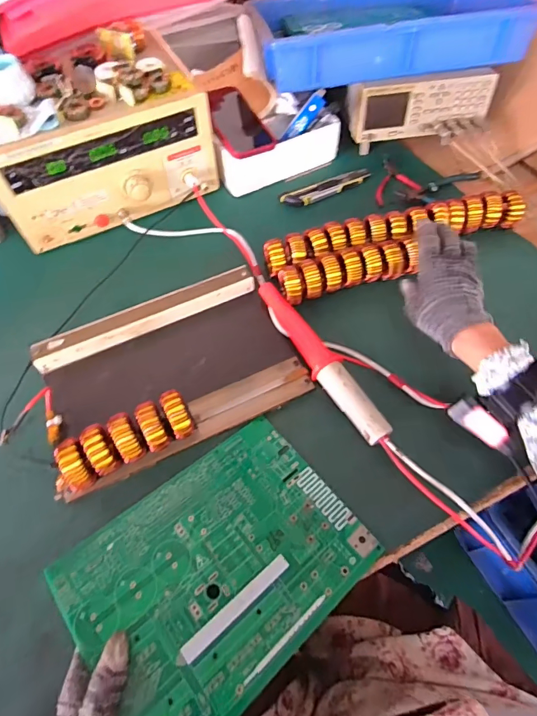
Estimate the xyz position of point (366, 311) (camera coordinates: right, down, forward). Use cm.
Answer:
(13.5, -6.6, 58.3)

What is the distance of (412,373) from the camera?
56.2cm

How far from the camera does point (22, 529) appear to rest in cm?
43.2

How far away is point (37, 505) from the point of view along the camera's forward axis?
44.2cm

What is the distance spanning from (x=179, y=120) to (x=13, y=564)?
1.908 feet

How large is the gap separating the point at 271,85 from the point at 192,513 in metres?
0.63

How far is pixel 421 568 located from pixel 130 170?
1032mm

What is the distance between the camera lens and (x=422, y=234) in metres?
0.47

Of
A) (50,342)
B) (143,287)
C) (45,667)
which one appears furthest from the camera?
(143,287)

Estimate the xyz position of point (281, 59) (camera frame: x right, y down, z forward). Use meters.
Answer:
(0.019, -0.440, 0.581)

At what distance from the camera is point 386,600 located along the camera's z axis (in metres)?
0.51

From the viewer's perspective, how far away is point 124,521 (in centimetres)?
39.8

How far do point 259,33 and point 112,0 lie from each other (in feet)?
0.81

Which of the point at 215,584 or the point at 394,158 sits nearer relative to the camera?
the point at 215,584

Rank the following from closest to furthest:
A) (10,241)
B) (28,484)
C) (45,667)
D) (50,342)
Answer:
(45,667)
(28,484)
(50,342)
(10,241)

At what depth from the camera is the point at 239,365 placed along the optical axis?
515 millimetres

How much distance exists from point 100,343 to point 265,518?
0.29 metres

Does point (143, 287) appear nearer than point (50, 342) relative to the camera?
No

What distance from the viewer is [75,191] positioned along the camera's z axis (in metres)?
0.58

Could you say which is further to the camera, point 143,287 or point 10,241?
point 10,241

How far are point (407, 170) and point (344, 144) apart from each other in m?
0.13

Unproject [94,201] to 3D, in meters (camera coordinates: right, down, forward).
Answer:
(-0.266, -0.240, 0.605)

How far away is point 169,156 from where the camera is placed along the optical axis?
60.0 centimetres
